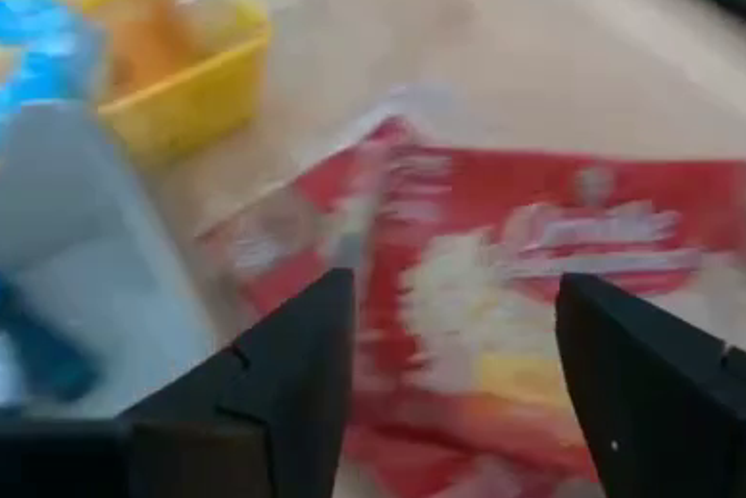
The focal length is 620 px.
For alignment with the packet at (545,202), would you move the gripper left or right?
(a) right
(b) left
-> (a) right
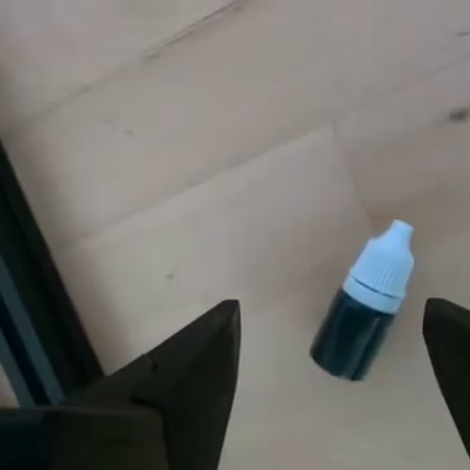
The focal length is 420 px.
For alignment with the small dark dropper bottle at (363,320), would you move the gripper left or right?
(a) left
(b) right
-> (b) right
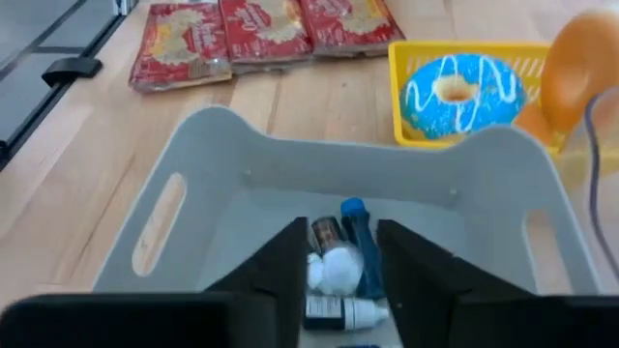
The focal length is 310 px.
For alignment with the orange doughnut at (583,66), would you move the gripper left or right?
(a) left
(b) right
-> (b) right
